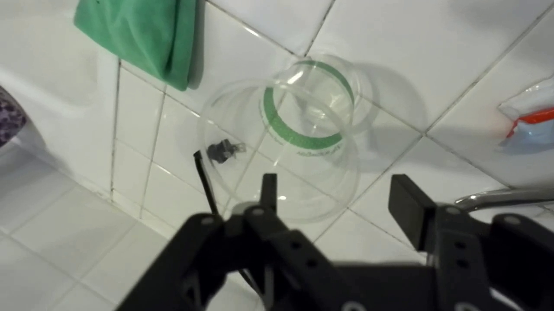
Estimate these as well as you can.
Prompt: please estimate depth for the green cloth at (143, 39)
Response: 10.1 in

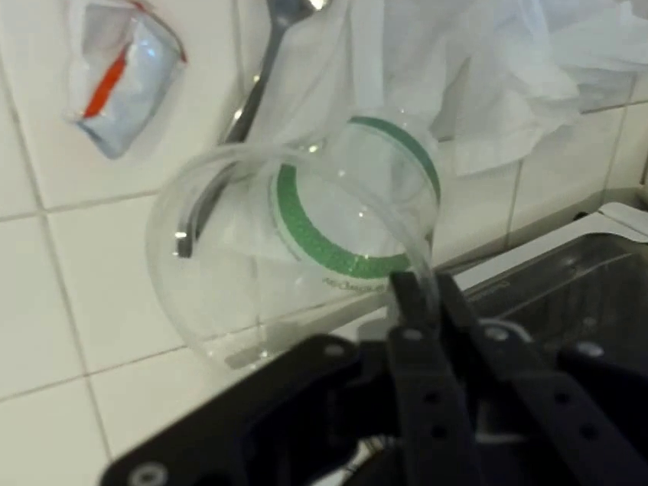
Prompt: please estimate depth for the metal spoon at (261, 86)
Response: 12.0 in

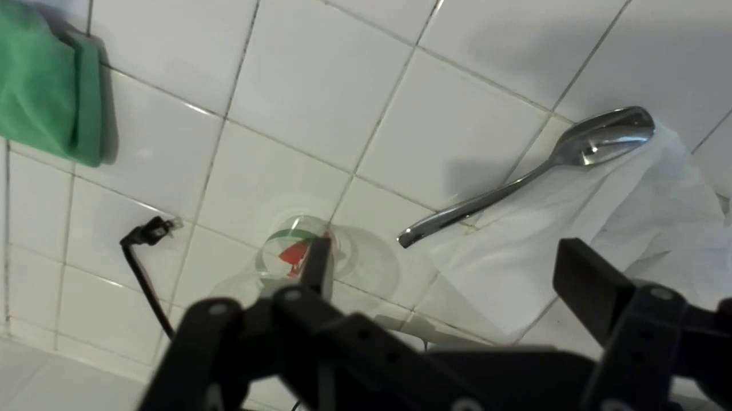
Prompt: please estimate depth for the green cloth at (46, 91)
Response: 12.0 in

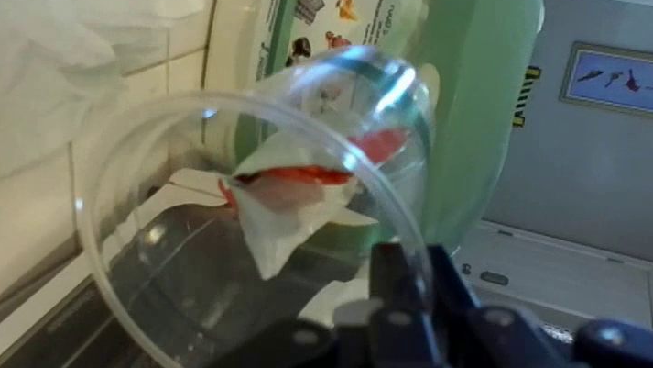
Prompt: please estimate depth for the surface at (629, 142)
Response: 198.0 in

